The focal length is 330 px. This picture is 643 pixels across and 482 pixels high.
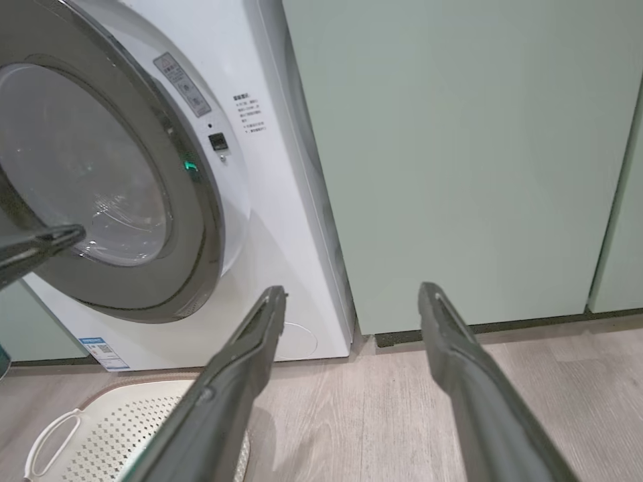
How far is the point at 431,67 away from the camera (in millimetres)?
378

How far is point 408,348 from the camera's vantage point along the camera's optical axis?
687 mm

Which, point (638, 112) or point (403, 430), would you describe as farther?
point (403, 430)

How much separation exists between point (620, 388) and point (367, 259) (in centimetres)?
49.3

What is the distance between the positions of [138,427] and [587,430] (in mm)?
780

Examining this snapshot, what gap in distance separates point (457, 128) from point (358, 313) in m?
0.362

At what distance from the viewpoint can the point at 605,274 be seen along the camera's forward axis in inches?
19.83

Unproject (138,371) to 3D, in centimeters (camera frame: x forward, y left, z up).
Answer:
(84.4, 45.5, -32.7)

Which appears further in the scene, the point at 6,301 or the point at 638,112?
the point at 6,301

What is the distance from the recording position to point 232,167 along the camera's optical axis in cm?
49.4

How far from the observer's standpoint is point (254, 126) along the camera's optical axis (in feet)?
1.434

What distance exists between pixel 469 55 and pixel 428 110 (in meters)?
0.075

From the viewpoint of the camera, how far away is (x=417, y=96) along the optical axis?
396mm

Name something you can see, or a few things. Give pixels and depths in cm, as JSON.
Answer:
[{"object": "door", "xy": [201, 227], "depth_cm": 48.0}, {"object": "cabinet", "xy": [469, 154], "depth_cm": 42.7}, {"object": "washer", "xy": [276, 200], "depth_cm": 49.4}]

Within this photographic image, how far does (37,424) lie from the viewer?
79.3 centimetres

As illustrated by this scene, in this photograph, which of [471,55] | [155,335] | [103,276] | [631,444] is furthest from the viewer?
[155,335]

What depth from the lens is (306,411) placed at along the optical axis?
2.040ft

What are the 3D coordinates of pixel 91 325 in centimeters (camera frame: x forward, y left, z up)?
(72.7, 49.2, -18.1)
